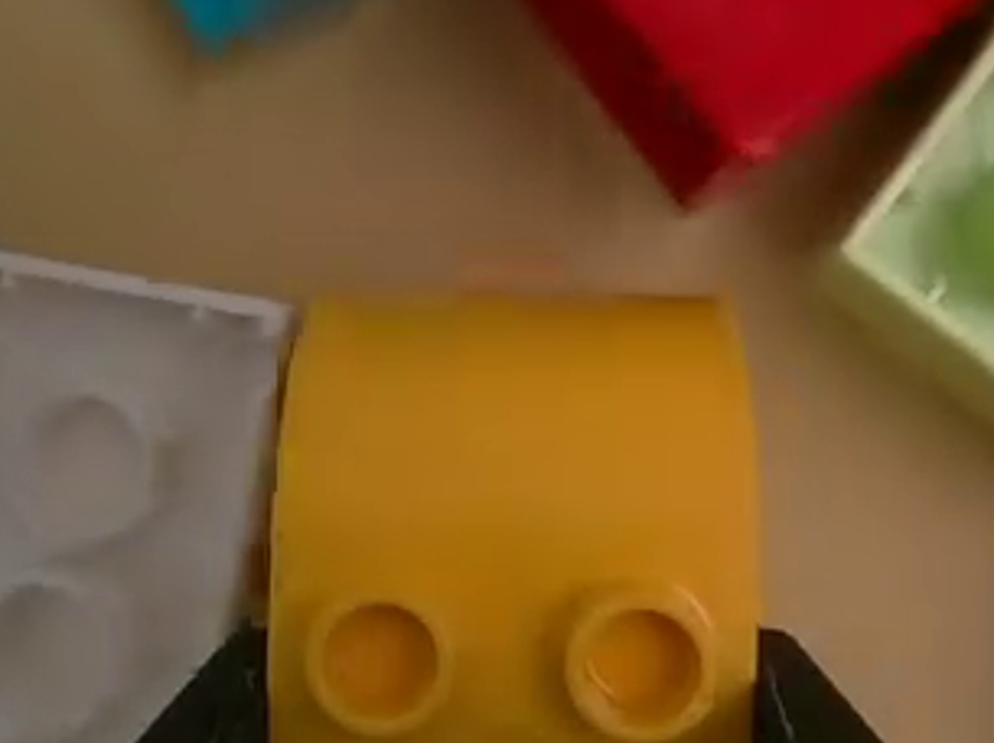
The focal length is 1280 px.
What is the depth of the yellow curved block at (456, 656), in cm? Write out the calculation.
Actual size: about 3.1 cm
Edge pixels: (272, 656), (754, 656)
Size in pixels = 754 - 272 = 482 px
Depth = focal length * actual size / size in pixels = 1280 * 3.1 / 482 = 8.2 cm
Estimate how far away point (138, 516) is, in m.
0.10
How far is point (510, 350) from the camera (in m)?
0.09
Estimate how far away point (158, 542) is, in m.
0.10
